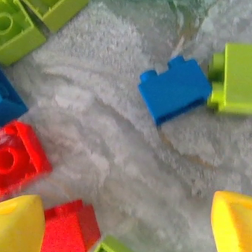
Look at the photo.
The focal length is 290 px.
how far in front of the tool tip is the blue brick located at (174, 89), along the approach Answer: Looks like 6.0 centimetres.
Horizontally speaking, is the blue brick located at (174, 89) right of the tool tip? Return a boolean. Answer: True
